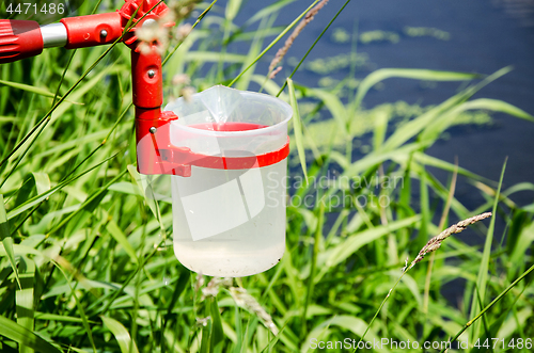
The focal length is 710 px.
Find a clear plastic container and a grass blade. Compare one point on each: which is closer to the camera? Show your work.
Clear plastic container: at (231, 193), depth ≈ 61.0 cm
Grass blade: at (486, 260), depth ≈ 72.6 cm
Comparison: 61.0 < 72.6
Closer: clear plastic container
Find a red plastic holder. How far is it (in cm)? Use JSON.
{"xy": [184, 157], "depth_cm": 60.3}
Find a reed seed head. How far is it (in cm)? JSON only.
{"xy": [445, 235], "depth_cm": 55.4}
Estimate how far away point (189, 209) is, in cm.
62.0
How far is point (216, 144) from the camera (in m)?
0.595
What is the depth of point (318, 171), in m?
1.085
